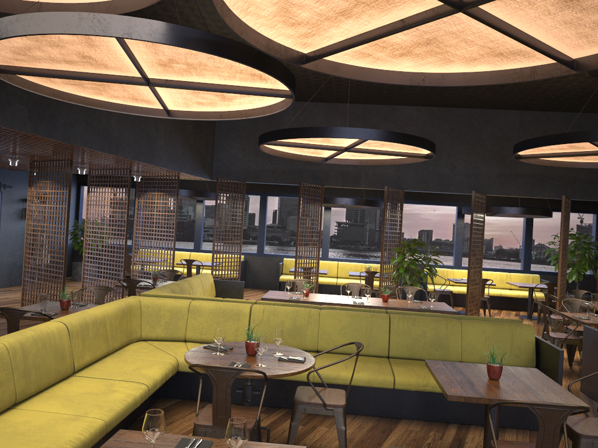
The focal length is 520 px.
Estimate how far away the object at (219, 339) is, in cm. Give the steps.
Opposite edges: (219, 327), (218, 355)
Real size ≈ 21.8 cm
Apparent size = √((219 - 218)² + (355 - 327)²) = 28 px
Depth = focal length · real size / apparent size = 520 · 21.8 / 28 = 404.9 cm
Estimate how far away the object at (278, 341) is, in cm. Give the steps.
Opposite edges: (279, 327), (277, 355)
Real size ≈ 22.4 cm
Apparent size = √((279 - 277)² + (355 - 327)²) = 28 px
Depth = focal length · real size / apparent size = 520 · 22.4 / 28 = 416.0 cm
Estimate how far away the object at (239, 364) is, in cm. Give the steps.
Opposite edges: (228, 364), (251, 366)
Real size ≈ 16.0 cm
Apparent size = √((251 - 228)² + (366 - 364)²) = 23 px
Depth = focal length · real size / apparent size = 520 · 16.0 / 23 = 361.7 cm
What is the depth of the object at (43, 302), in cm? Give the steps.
Opposite edges: (43, 292), (43, 312)
Real size ≈ 20.6 cm
Apparent size = 312 - 292 = 20 px
Depth = focal length · real size / apparent size = 520 · 20.6 / 20 = 535.6 cm
